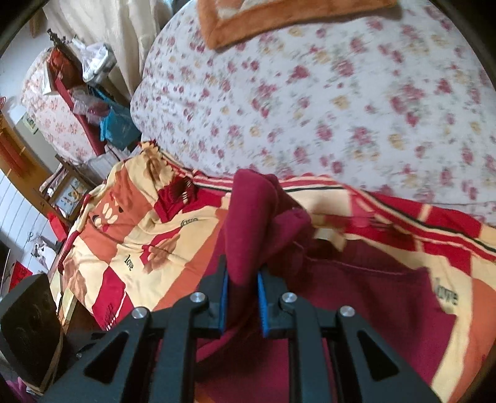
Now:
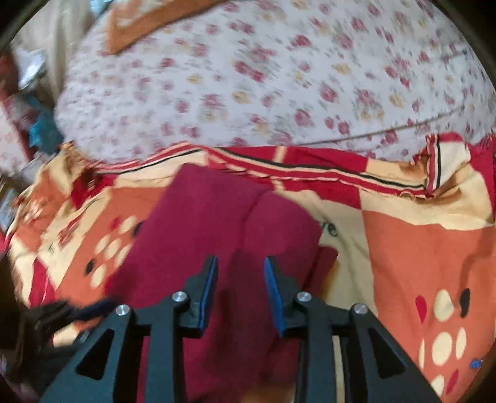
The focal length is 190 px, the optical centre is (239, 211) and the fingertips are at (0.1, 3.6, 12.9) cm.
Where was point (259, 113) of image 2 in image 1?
[411, 163]
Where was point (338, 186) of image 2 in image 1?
[460, 251]
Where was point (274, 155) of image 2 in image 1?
[419, 213]
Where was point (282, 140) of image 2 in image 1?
[425, 197]
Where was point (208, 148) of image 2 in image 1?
[354, 189]
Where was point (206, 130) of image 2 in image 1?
[353, 169]
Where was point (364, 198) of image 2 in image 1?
[474, 264]
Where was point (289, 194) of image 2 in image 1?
[426, 257]
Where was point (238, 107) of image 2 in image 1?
[392, 151]
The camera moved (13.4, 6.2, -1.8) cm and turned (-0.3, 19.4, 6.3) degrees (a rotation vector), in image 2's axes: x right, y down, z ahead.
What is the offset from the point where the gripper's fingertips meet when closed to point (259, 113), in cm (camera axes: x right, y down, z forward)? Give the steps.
Same point in image 1: (411, 163)
Lens distortion: too large to triangulate
Estimated depth ≈ 27.2 cm
Right of the camera ≈ 3.1 cm
Down from the camera ≈ -15.6 cm
Offset = (right, down, depth) - fingertips = (3.1, -15.6, 27.2) - (0.1, 3.6, 12.9) = (3.0, -19.2, 14.3) cm
Would the fingertips close on that exact spot? no
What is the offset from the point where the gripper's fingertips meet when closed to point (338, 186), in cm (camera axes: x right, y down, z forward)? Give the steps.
Same point in image 1: (460, 251)
Lens distortion: too large to triangulate
Estimated depth ≈ 24.7 cm
Right of the camera ≈ 14.2 cm
Down from the camera ≈ -3.7 cm
Offset = (right, down, depth) - fingertips = (14.2, -3.7, 24.7) - (0.1, 3.6, 12.9) = (14.1, -7.3, 11.8) cm
Would the fingertips close on that exact spot? no
